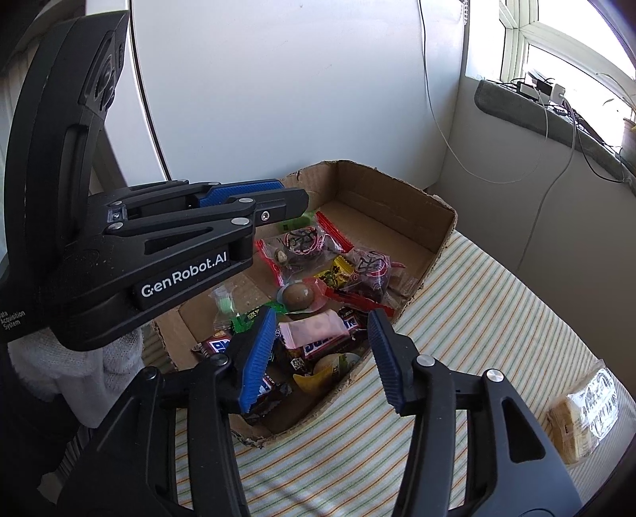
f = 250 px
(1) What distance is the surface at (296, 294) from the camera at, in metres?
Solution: Approx. 0.208 m.
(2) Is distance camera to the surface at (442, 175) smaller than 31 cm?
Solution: No.
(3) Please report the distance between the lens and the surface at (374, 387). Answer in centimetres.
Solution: Approx. 16.5 cm.
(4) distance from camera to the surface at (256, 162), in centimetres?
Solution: Approx. 25.6 cm.
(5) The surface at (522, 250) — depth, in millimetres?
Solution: Approx. 462 mm.
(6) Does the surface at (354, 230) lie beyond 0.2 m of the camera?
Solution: Yes.
